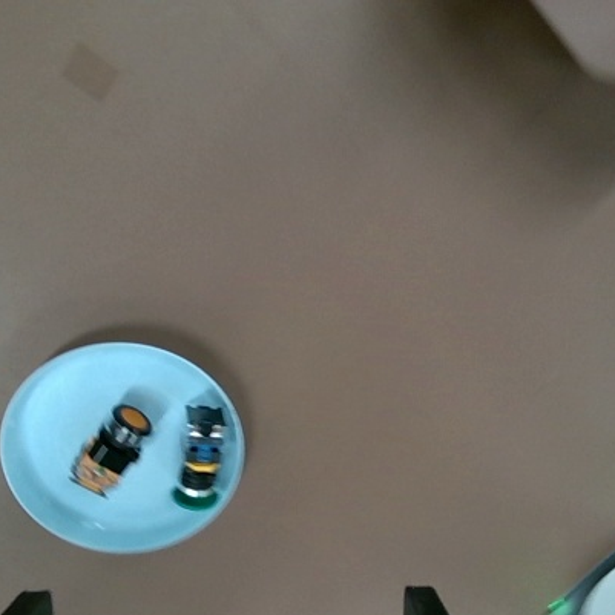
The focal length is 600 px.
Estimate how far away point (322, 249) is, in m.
0.443
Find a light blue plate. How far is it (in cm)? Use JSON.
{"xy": [59, 407], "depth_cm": 45.9}
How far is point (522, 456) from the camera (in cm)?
53.7
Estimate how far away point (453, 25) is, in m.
0.399
